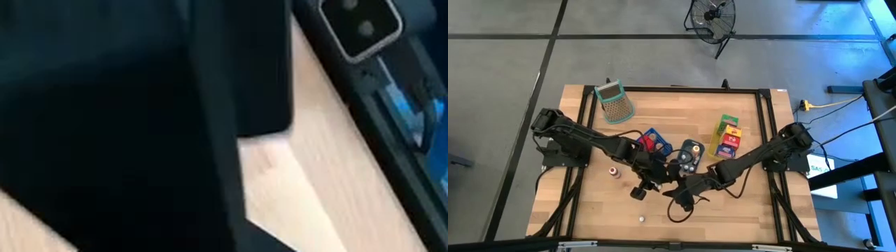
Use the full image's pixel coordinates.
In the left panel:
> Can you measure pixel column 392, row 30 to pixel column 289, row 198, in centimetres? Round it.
Straight line: 10 centimetres.
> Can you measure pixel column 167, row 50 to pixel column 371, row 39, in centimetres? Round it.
Straight line: 28 centimetres.
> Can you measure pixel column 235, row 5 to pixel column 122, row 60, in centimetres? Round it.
Straight line: 6 centimetres.
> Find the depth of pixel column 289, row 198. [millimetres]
296 millimetres from the camera.
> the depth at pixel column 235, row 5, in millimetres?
Roughly 92 millimetres from the viewpoint.
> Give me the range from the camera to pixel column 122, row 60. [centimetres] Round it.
4 centimetres, roughly.
